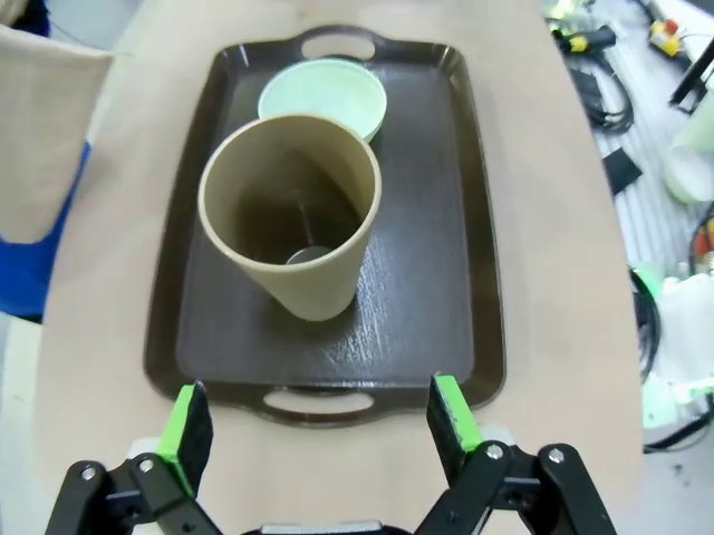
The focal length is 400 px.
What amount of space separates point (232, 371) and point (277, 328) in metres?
0.052

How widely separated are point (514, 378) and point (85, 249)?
43.0 centimetres

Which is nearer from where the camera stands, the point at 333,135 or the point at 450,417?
the point at 450,417

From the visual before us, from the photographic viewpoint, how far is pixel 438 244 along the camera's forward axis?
0.351m

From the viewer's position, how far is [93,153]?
39.8 centimetres

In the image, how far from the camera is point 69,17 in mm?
1348

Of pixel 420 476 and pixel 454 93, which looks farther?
pixel 454 93

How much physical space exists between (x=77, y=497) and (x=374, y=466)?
25.7cm

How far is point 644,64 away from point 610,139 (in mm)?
344

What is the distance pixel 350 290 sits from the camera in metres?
0.284

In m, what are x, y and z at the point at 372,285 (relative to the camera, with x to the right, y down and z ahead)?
(0.020, 0.008, 0.339)

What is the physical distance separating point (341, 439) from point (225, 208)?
0.198m

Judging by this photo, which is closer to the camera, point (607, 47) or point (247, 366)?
point (247, 366)

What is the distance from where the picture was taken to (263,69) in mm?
427

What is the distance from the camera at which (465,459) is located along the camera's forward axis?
0.326 feet

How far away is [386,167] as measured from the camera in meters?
0.377

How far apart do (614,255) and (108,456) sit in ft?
1.705

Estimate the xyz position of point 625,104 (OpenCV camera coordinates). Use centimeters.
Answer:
(53.1, -33.1, 59.9)

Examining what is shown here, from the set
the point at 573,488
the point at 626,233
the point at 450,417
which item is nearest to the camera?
the point at 573,488

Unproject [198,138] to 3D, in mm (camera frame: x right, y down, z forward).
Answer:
(-152, -139, 374)

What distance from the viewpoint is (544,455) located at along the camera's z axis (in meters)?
0.090

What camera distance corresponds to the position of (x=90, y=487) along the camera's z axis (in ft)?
0.247

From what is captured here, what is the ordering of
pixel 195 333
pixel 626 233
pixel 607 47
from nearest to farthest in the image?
pixel 195 333, pixel 626 233, pixel 607 47
